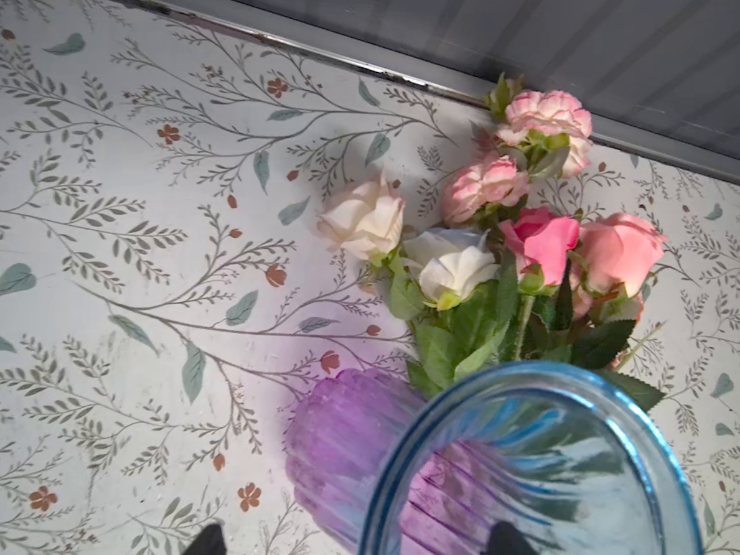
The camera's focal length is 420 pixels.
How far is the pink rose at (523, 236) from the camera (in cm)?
27.4
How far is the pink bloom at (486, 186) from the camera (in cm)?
30.8
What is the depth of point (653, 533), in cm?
12.2
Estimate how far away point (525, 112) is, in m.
0.327
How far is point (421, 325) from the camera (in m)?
0.330
